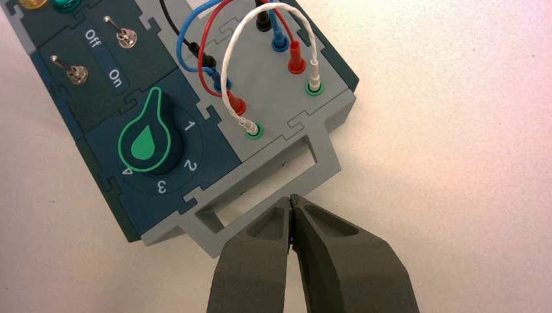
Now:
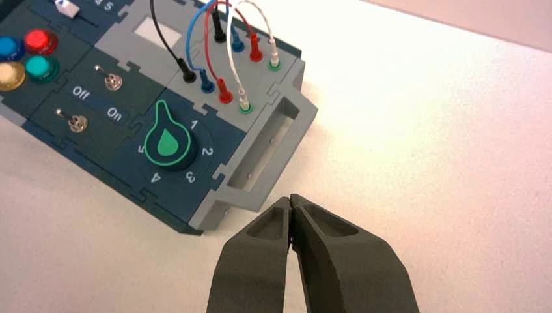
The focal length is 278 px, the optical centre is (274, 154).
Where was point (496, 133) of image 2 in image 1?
out of view
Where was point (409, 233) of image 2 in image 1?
[517, 149]
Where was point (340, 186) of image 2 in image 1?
[432, 91]
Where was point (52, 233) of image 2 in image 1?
hidden
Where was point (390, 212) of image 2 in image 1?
[493, 124]
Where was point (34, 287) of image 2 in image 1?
hidden
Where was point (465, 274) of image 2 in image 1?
out of view
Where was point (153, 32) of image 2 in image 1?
out of view
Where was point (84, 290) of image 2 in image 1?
hidden
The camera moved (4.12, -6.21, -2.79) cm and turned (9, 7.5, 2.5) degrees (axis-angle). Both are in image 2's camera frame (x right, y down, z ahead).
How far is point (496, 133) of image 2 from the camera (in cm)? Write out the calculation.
Match in image 1: out of view, so can't triangulate
Estimated depth: about 35.3 cm
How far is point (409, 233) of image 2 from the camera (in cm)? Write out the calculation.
Match in image 1: (517, 149)
Lens distortion: small
Without the rotation = (517, 149) rotated by (-9, -7.5, -2.5) degrees = (461, 182)
Disparity in x = 461 - 409 = 52 px
Pixels from centre = 461 - 274 = 187 px
Depth = (focal length * move right - pixels from centre * move ahead) / disparity = (278 * 4.12 - 187 * (-2.79)) / 52 = (1145.36 - (-521.73)) / 52 = 1667.09 / 52 = 32.1 cm
